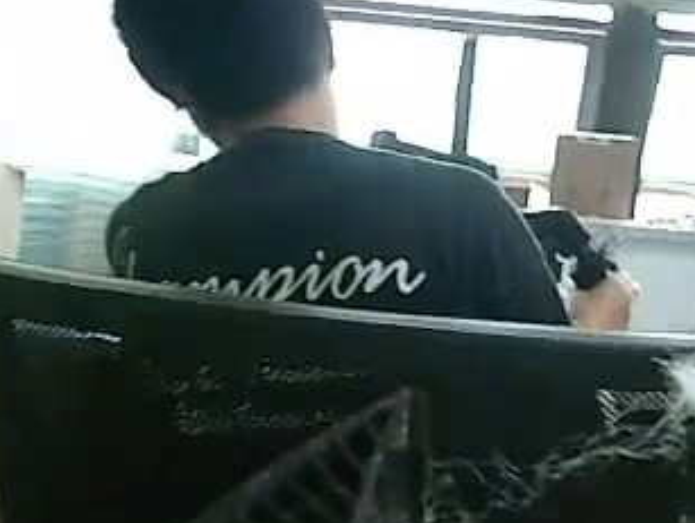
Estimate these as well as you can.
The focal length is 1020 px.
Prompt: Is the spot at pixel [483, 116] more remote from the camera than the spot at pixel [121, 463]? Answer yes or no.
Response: yes

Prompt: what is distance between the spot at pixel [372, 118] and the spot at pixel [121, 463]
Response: 194 cm

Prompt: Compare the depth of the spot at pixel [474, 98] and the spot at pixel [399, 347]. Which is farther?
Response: the spot at pixel [474, 98]

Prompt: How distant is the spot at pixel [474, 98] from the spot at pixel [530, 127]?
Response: 16 cm

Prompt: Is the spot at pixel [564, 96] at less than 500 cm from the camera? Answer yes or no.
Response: yes

